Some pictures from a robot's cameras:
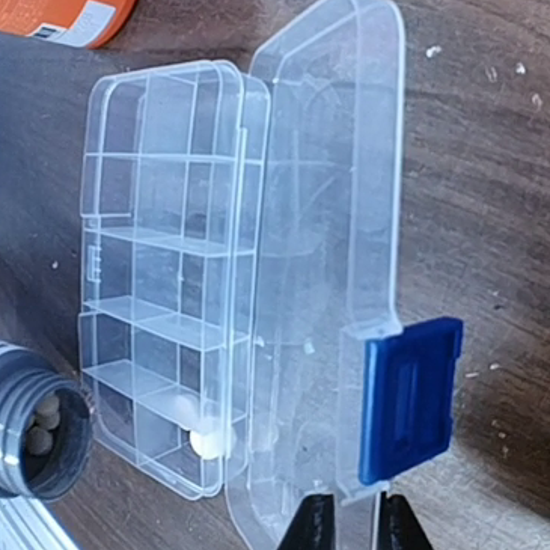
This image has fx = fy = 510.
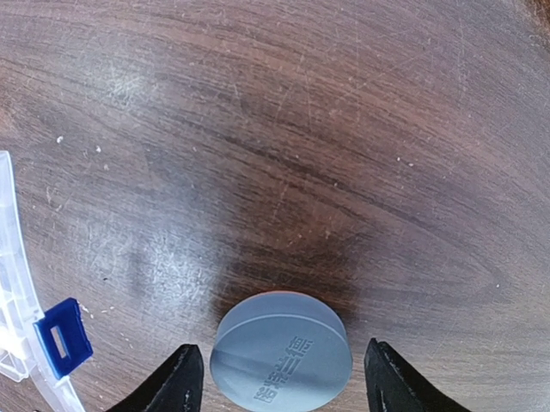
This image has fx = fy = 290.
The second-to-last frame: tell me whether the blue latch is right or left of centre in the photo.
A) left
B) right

B)

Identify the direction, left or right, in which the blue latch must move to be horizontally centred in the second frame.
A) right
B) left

A)

